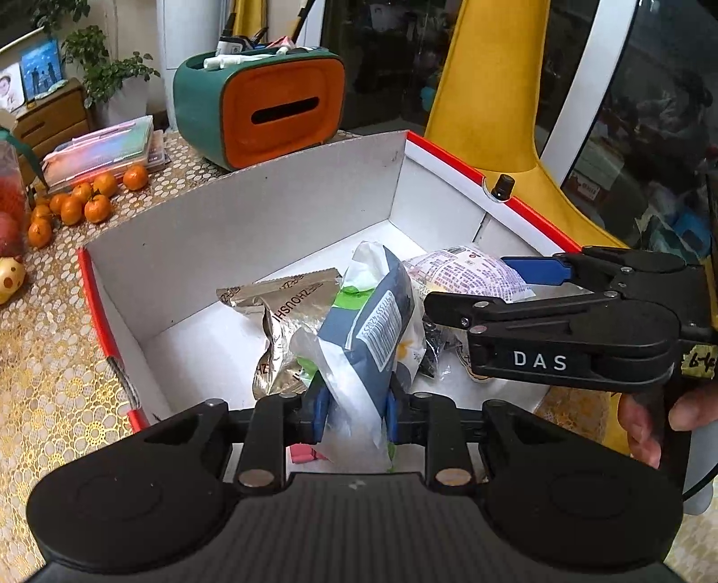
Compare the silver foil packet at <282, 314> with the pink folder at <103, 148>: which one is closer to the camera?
silver foil packet
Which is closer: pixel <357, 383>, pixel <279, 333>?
pixel <357, 383>
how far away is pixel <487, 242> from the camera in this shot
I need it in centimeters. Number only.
26.3
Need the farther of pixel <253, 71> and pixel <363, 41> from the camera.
pixel <363, 41>
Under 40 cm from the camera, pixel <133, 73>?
No
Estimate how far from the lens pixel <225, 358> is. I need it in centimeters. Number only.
22.9
